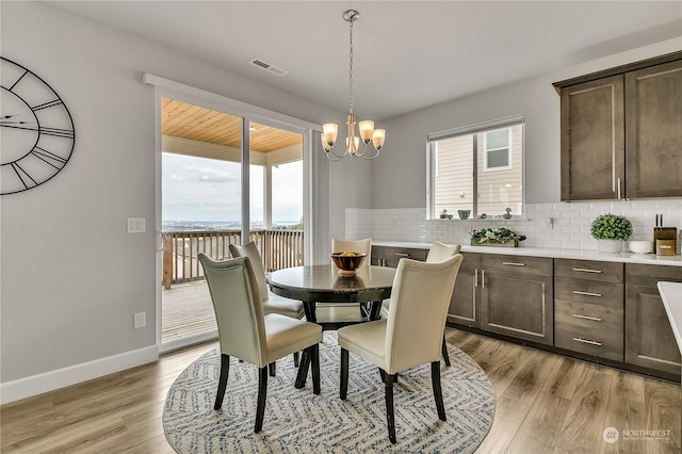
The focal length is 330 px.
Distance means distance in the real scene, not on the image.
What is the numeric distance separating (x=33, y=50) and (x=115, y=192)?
1.06 meters

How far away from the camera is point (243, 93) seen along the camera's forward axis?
136 inches

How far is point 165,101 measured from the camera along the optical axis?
3.00 metres

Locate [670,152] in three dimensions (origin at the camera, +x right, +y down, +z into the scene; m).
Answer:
(2.57, -0.58, 2.57)

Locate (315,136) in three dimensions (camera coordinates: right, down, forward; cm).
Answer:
(-32, -115, 421)

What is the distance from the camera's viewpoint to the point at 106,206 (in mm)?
2596

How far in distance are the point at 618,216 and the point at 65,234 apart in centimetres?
459

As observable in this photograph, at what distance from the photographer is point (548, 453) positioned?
5.48 ft

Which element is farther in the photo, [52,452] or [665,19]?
[665,19]

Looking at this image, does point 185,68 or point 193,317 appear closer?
point 185,68

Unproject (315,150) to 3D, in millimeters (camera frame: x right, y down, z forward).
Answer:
(-319, -969, 4195)

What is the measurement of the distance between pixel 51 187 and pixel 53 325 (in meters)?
0.99

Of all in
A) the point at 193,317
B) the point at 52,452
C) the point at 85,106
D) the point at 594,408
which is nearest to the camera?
the point at 52,452

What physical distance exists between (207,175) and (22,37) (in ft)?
5.13

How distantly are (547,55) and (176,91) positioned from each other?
11.2 ft

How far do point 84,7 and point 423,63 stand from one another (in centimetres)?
279

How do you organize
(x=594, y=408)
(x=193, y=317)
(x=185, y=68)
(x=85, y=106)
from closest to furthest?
(x=594, y=408) < (x=85, y=106) < (x=185, y=68) < (x=193, y=317)

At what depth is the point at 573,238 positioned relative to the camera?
10.9 feet

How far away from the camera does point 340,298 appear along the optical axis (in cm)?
197

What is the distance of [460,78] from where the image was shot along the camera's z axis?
354 cm

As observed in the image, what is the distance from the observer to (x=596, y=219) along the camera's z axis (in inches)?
123

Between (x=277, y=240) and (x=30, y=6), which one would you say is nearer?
(x=30, y=6)

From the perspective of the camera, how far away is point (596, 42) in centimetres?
284
